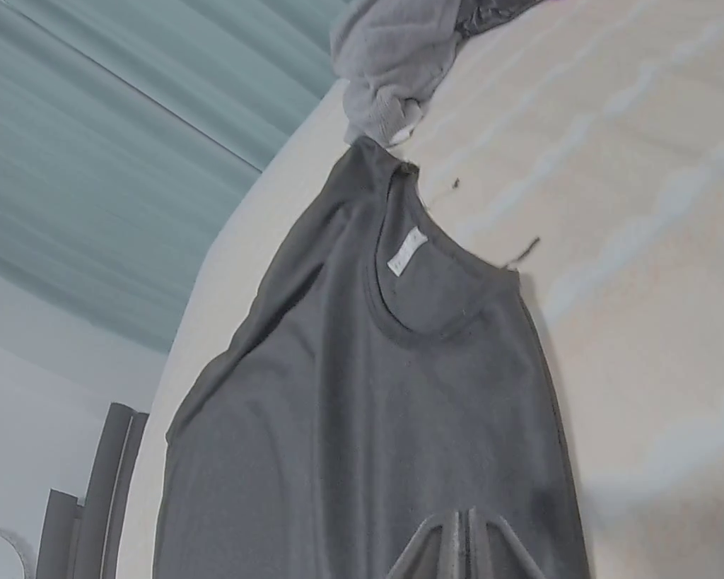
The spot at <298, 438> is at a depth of 9 inches.
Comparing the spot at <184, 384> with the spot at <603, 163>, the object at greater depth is the spot at <184, 384>.
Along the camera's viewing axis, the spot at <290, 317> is 14 inches out.
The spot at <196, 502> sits 14 inches from the camera.
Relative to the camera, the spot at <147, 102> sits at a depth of 57 inches.
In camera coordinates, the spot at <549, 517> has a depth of 4 inches.
